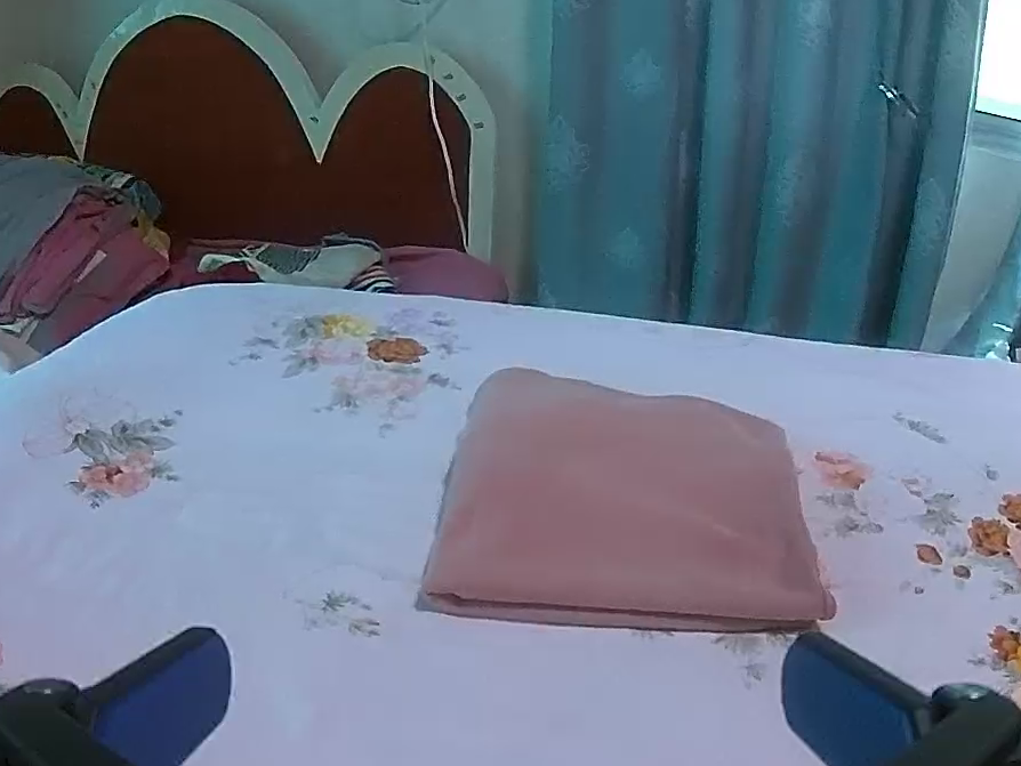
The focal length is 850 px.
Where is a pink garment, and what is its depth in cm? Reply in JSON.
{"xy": [589, 505], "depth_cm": 61.9}
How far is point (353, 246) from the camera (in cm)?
172.8
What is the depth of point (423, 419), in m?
0.741
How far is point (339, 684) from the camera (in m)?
0.472
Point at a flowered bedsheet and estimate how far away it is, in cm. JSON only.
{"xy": [234, 458], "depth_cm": 66.6}
